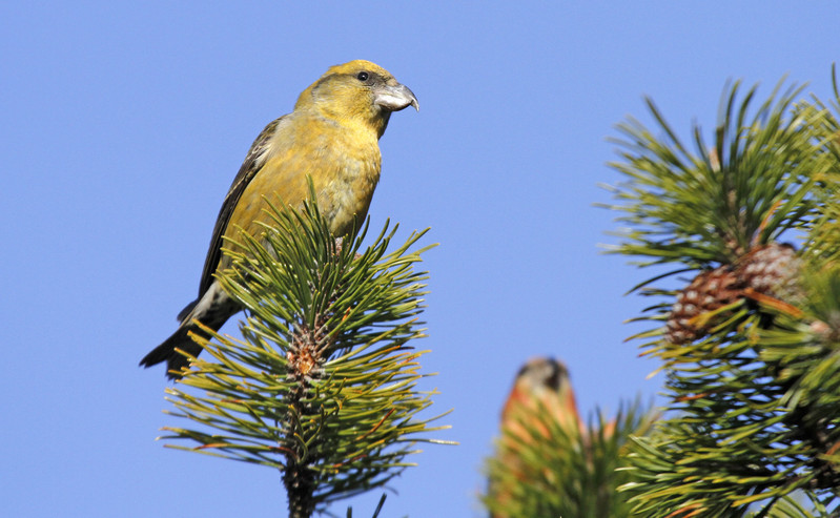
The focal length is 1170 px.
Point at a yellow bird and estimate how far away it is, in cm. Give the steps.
Location: (285, 170)
Edges: (146, 366), (383, 69)
Size in pixels = sqrt((383 - 146)^2 + (366 - 69)^2) = 380 px
Physical size: about 16.0 cm
Distance from the camera = focal length * physical size / size in pixels = 1170 * 16.0 / 380 = 49.3 cm
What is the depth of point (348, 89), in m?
0.539
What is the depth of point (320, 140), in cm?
48.8
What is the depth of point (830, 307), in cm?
25.1
